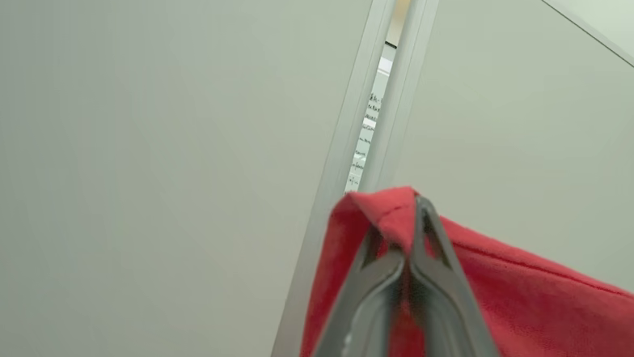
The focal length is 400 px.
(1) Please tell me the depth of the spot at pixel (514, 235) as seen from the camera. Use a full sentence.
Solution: The distance from the camera to the spot at pixel (514, 235) is 51cm.
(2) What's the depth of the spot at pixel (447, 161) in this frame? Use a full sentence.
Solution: The scene depth at the spot at pixel (447, 161) is 49cm.
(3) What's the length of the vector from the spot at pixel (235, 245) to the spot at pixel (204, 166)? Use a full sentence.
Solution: The 3D distance between the spot at pixel (235, 245) and the spot at pixel (204, 166) comes to 9cm.
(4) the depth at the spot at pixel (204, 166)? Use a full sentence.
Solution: The spot at pixel (204, 166) has a depth from the camera of 43cm.
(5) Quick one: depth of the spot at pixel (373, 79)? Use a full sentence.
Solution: The spot at pixel (373, 79) has a depth from the camera of 48cm.
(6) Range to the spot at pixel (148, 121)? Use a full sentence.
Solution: From the look of it, the spot at pixel (148, 121) is 42cm from the camera.
